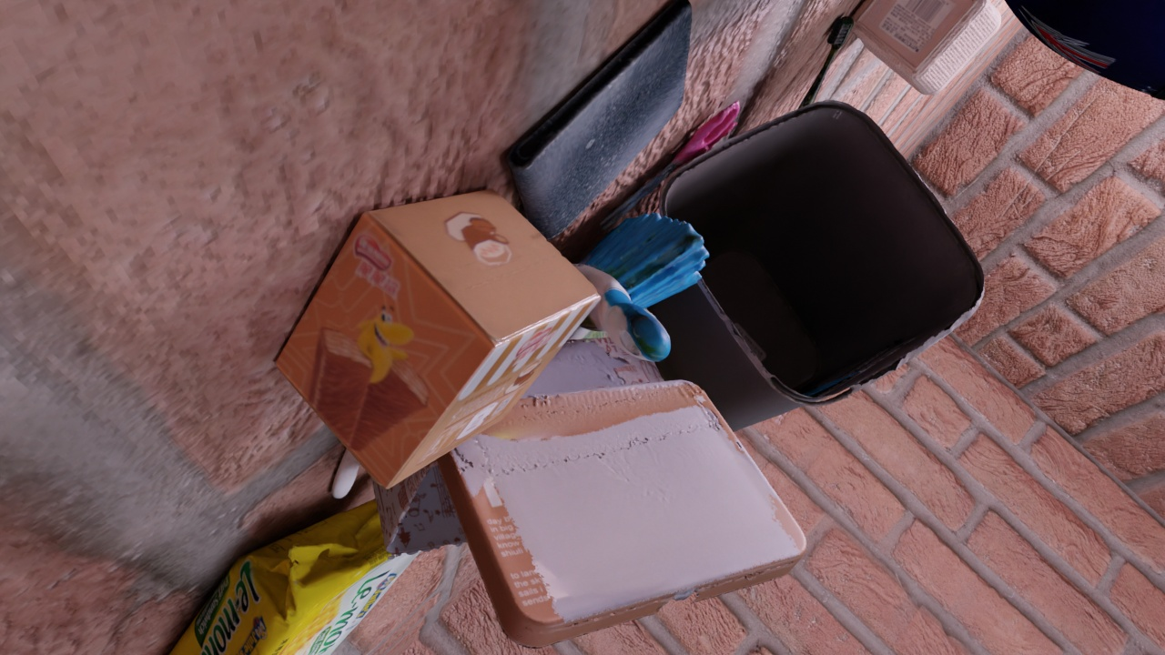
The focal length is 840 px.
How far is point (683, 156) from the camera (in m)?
0.582
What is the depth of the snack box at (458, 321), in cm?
37.5
